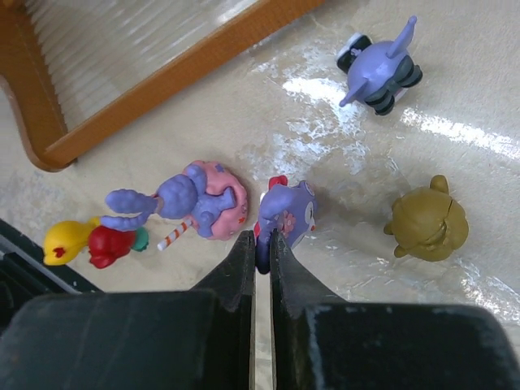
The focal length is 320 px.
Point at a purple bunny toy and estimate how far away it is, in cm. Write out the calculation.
Location: (181, 197)
Edge pixels: (109, 194), (235, 203)
Size in pixels = √((235 − 109)² + (203 − 194)²) = 126 px
Real size ≈ 8.3 cm
Distance from the camera = focal length × real size / size in pixels = 320 × 8.3 / 126 = 21.1 cm
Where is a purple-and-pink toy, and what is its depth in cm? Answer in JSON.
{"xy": [288, 207], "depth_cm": 16.5}
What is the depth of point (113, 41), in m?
0.287
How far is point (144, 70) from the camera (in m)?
0.276
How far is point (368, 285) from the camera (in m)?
0.216
